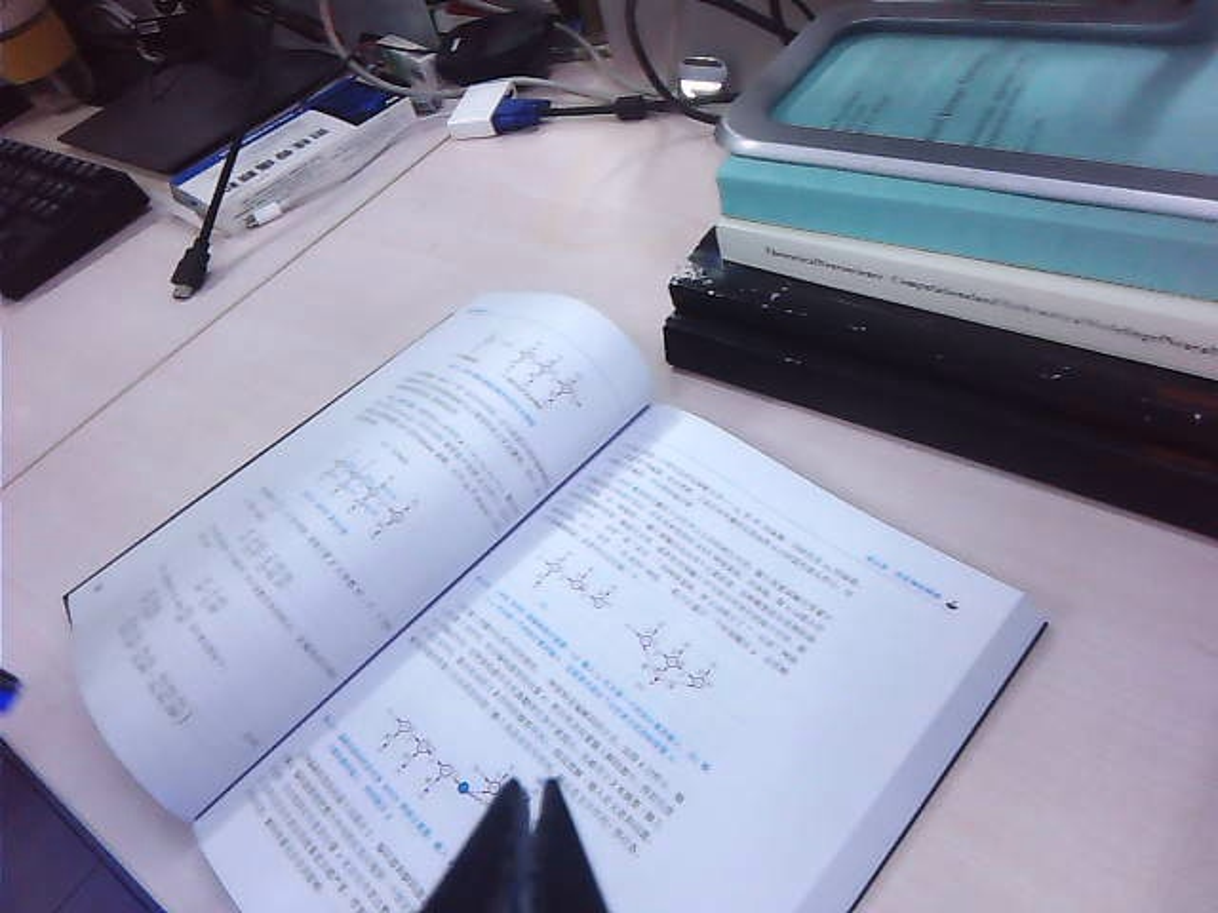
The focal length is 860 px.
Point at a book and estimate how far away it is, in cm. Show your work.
Pixel: (1169, 331)
Endpoints: (962, 318), (976, 260)
Span in pixels = √((976 - 962)² + (318 - 260)²) = 60 px
True span ≈ 2.4 cm
Depth = focal length · true span / span in pixels = 860 · 2.4 / 60 = 34.4 cm
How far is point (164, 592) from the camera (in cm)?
34.9
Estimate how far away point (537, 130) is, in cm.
67.8
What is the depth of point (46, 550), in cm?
46.8
